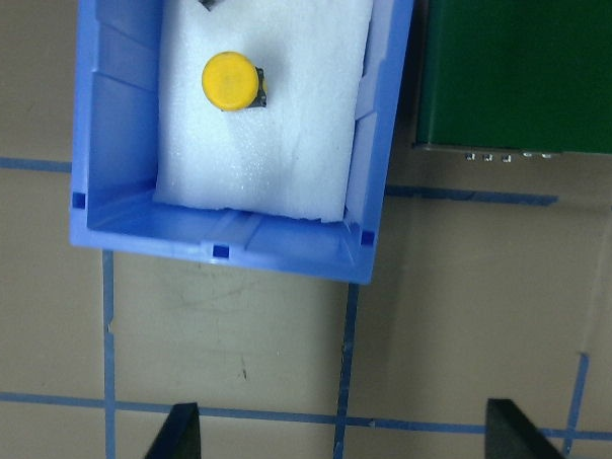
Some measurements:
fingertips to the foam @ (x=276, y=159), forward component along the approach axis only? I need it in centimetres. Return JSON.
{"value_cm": 25.4}
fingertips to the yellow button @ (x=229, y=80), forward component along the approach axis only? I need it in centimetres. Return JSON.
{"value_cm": 17.2}
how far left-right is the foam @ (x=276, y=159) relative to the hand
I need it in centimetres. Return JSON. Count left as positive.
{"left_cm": 3.7}
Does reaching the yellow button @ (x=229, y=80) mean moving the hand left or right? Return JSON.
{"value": "left"}
